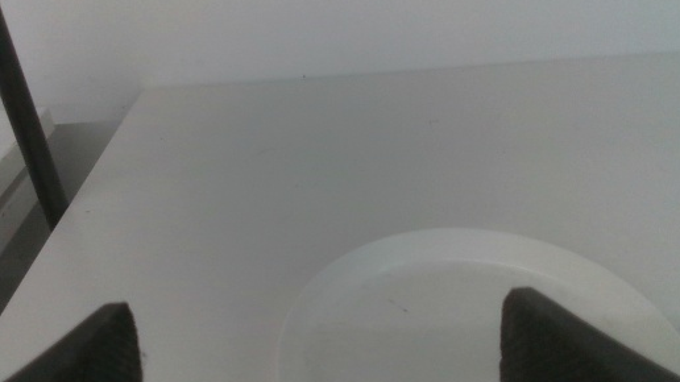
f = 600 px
> How far do I need to slide sideways to line up with the dark pole at column 9, row 81?
a) right: 8in
b) left: 8in
b
> Should the hand be moved left or right to match up with the white bowl at column 479, row 318?
a) left
b) right
b
> How far forward, along the gripper's axis, is the dark pole at column 9, row 81 from the tips of the jaws?
a) 7in
b) 11in
b
> How far should the end effector advance along its axis to be level with the white bowl at column 479, row 318?
a) 4in
b) 11in
c) 7in
d) 19in
c
